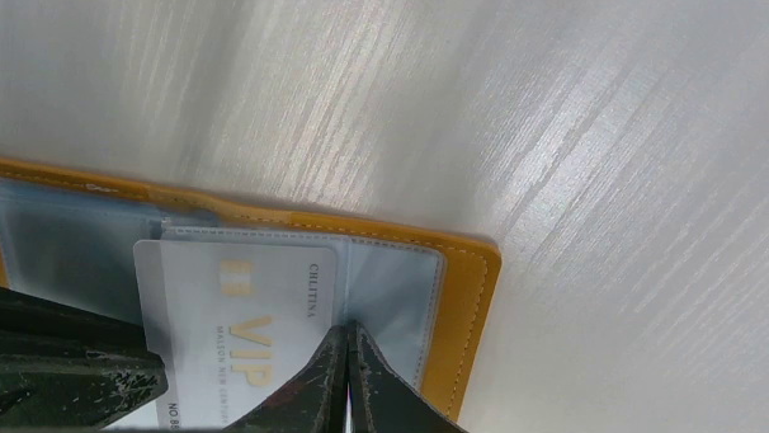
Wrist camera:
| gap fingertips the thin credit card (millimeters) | 33 |
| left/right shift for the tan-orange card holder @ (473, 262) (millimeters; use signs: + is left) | -33 |
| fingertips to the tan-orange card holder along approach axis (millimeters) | 6 |
